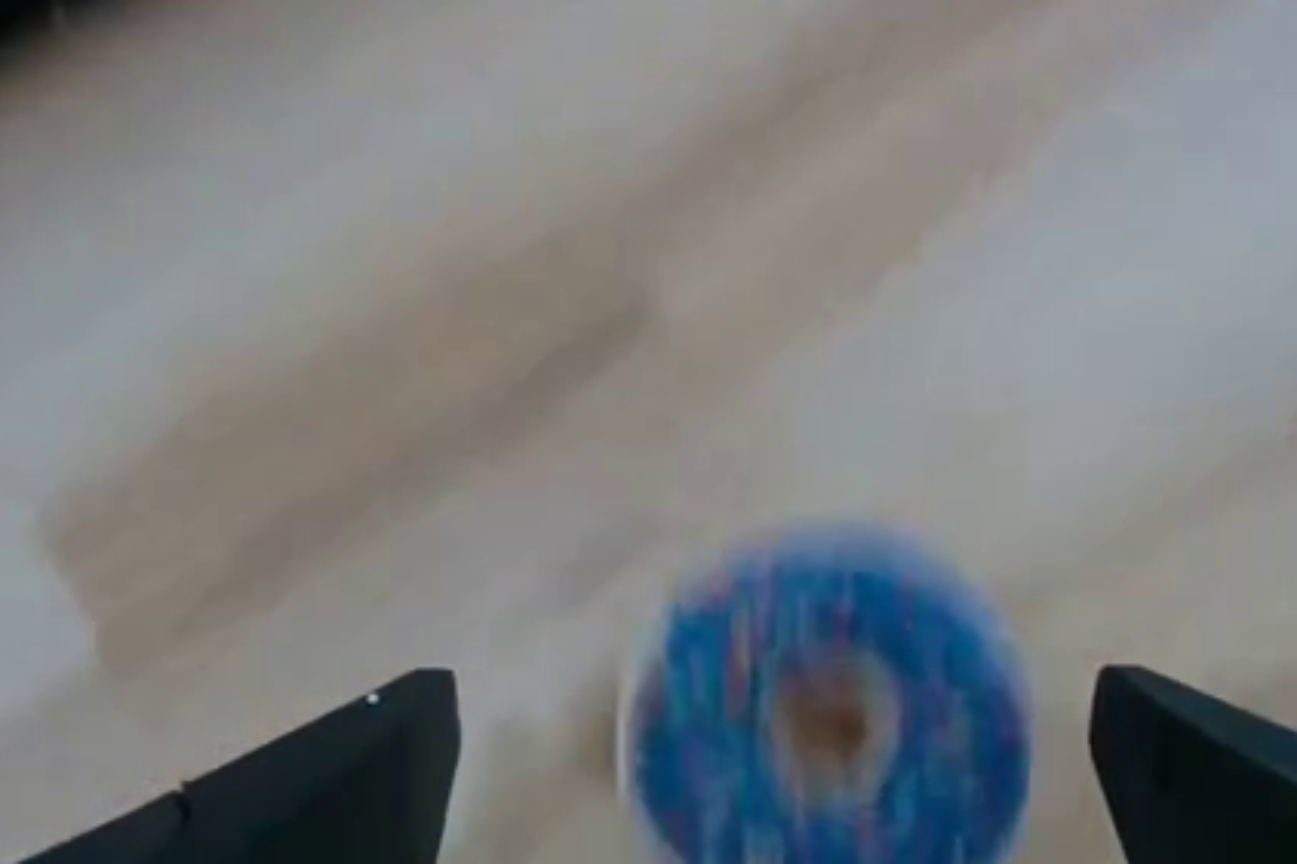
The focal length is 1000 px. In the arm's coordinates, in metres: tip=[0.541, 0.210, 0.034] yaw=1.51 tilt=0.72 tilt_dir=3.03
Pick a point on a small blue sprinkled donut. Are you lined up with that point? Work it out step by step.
Small blue sprinkled donut: at (828, 730)
Where the gripper would land if lowered vertically: (784, 719)
Gap right in the picture: about 0.002 m
Gap up in the picture: about -0.004 m
Picture right, in the arm's axes = (cos(yaw), sin(yaw)) = (cos(1.51), sin(1.51)) = (0.061, 0.998)
Picture up, in the arm's axes = (-sin(yaw), cos(yaw)) = (-0.998, 0.061)
Move = gap right * picture right + gap up * picture up = 0.002 * (0.061, 0.998) + (-0.004) * (-0.998, 0.061) = (0.004, 0.002) m
Goal = tip + move = (0.541, 0.210) + (0.004, 0.002) = (0.545, 0.212) m
Distance to move = sqrt(0.004^2 + 0.002^2) = 0.004 m
Lined up (within 0.02 m)? 0.004 < 0.02, so yes
